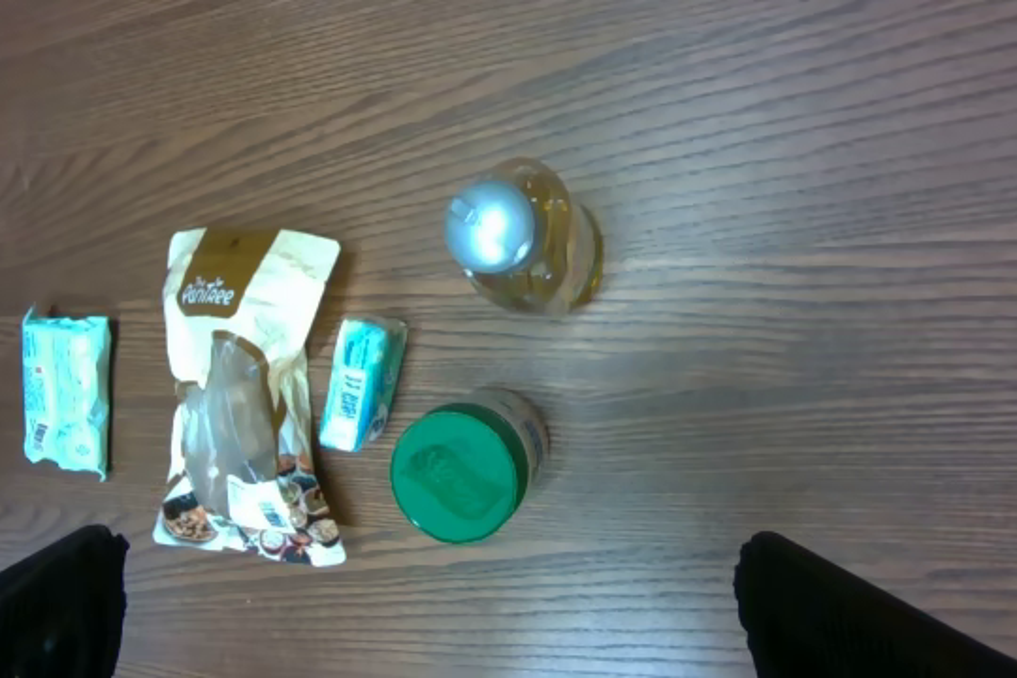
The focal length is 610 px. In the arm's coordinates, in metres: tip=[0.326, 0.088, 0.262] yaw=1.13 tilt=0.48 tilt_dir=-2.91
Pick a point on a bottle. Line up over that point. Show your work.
Bottle: pixel (524, 236)
Spot straight below the gripper: (596, 371)
Gap right in the picture: about -0.010 m
Gap up in the picture: about 0.062 m
Picture right, in the arm's axes = (cos(yaw), sin(yaw)) = (cos(1.13), sin(1.13)) = (0.427, 0.904)
Picture up, in the arm's axes = (-sin(yaw), cos(yaw)) = (-0.904, 0.427)
Move = gap right * picture right + gap up * picture up = -0.010 * (0.427, 0.904) + 0.062 * (-0.904, 0.427) = (-0.060, 0.017) m
Goal = tip + move = (0.326, 0.088) + (-0.060, 0.017) = (0.266, 0.105) m
Length of the move = sqrt((-0.060)^2 + 0.017^2) = 0.062 m
Lined up to begin with (within 0.02 m)? 0.062 >= 0.02, so no
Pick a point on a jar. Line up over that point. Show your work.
Jar: pixel (456, 471)
Spot straight below the gripper: (596, 371)
Gap right in the picture: about -0.058 m
Gap up in the picture: about -0.042 m
Picture right, in the arm's axes = (cos(yaw), sin(yaw)) = (cos(1.13), sin(1.13)) = (0.427, 0.904)
Picture up, in the arm's axes = (-sin(yaw), cos(yaw)) = (-0.904, 0.427)
Move = gap right * picture right + gap up * picture up = -0.058 * (0.427, 0.904) + (-0.042) * (-0.904, 0.427) = (0.013, -0.070) m
Goal = tip + move = (0.326, 0.088) + (0.013, -0.070) = (0.339, 0.018) m
Length of the move = sqrt(0.013^2 + (-0.070)^2) = 0.071 m
Lined up to begin with (within 0.02 m)? 0.071 >= 0.02, so no
